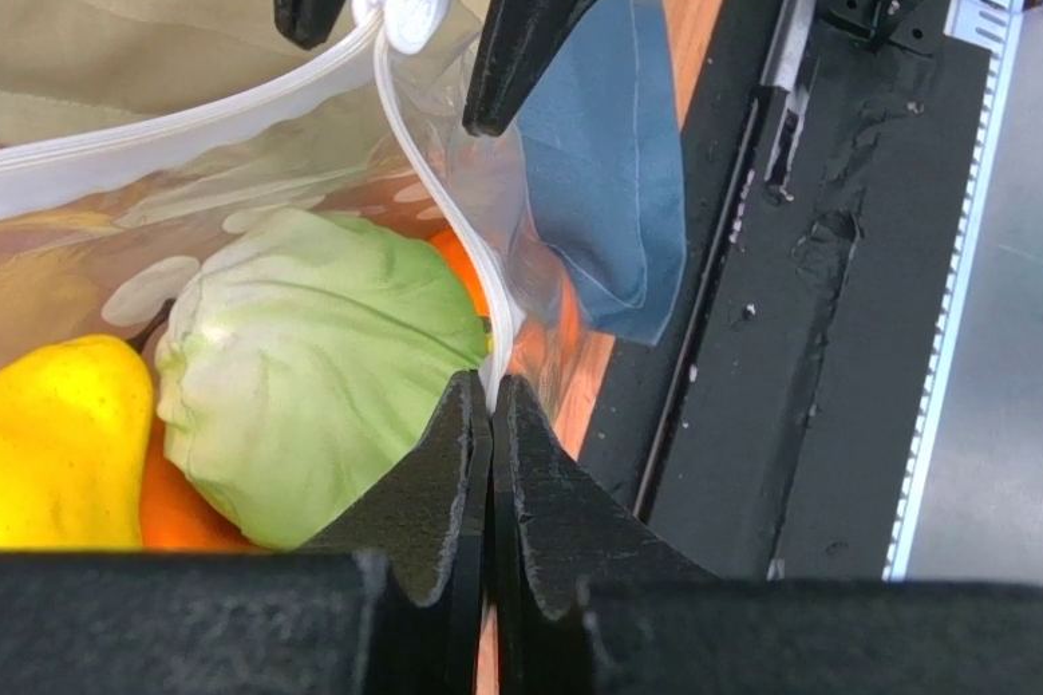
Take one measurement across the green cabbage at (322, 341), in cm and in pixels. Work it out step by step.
Real size ~ 8.0 cm
Edges: (183, 472), (427, 244)
Apparent size = sqrt((427 - 183)**2 + (472 - 244)**2) = 334 px
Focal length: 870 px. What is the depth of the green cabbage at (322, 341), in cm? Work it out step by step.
Depth = focal length * real size / apparent size = 870 * 8.0 / 334 = 20.8 cm
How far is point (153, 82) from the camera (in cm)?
32.0
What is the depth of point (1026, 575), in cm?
42.0
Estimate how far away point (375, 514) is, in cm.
8.7
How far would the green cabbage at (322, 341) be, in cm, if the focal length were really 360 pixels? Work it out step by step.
Depth = focal length * real size / apparent size = 360 * 8.0 / 334 = 8.6 cm
